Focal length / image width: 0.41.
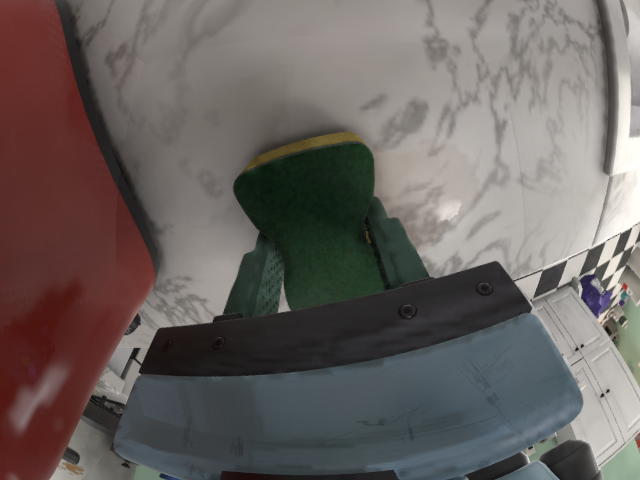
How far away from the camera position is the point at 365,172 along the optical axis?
0.357 feet

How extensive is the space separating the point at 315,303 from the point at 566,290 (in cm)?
250.2

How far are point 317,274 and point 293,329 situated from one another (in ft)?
0.25

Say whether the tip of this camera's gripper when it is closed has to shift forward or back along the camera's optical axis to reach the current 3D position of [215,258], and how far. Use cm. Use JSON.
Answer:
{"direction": "forward", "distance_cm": 2.1}

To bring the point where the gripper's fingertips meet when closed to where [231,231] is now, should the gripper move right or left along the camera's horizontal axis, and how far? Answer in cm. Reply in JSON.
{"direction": "left", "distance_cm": 5.8}

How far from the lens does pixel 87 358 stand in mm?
84

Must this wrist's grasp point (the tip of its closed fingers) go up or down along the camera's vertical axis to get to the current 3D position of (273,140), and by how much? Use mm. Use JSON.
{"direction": "up", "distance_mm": 44}

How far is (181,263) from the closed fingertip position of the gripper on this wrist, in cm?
11.1

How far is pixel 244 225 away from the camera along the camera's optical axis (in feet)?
0.52

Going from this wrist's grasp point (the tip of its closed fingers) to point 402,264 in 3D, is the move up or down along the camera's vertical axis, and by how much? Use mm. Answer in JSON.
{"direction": "down", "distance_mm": 18}

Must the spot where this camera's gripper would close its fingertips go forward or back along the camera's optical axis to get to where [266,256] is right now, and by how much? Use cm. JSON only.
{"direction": "back", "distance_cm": 3.3}

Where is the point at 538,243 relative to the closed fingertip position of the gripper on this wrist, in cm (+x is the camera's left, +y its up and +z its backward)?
(-18.8, -1.3, -1.7)

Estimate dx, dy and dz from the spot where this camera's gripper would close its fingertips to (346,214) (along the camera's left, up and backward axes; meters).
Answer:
(-0.011, 0.002, 0.032)

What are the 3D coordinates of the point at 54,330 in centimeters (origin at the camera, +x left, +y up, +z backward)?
(11.8, -4.0, -6.7)

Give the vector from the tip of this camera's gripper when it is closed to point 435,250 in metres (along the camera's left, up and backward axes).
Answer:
(-0.080, -0.017, -0.019)

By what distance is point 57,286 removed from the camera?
0.07 metres

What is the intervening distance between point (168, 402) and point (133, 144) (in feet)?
0.49

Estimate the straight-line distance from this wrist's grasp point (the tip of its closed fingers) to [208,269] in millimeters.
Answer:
93

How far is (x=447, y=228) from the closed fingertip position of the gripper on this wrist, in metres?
0.09

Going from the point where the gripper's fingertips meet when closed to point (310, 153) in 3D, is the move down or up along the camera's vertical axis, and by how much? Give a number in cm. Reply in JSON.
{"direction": "up", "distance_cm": 2.6}
